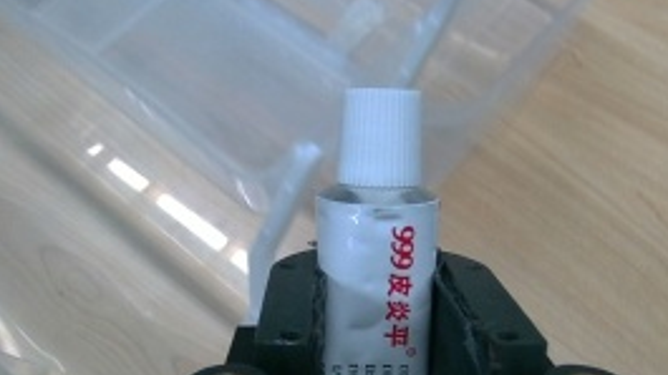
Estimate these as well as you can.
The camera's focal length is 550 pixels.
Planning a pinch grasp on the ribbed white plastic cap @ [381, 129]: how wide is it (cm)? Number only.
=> 1.4
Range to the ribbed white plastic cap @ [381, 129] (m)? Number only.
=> 0.094
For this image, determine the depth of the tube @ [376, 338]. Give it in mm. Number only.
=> 92
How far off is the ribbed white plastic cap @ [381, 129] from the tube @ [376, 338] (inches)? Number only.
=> 1.4
